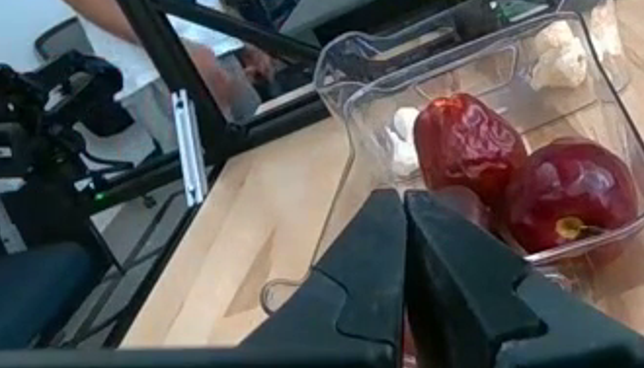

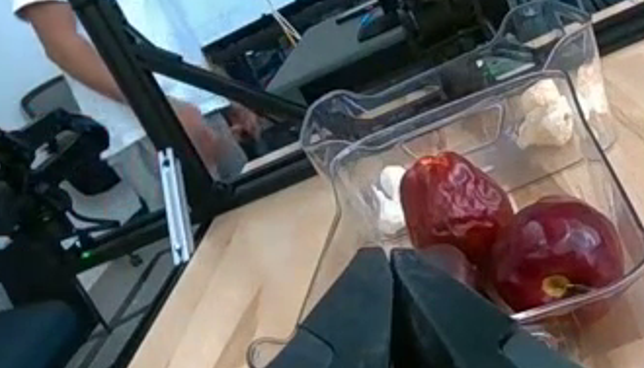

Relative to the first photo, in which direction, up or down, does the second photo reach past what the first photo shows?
up

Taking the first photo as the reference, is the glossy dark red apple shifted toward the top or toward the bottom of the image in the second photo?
toward the bottom

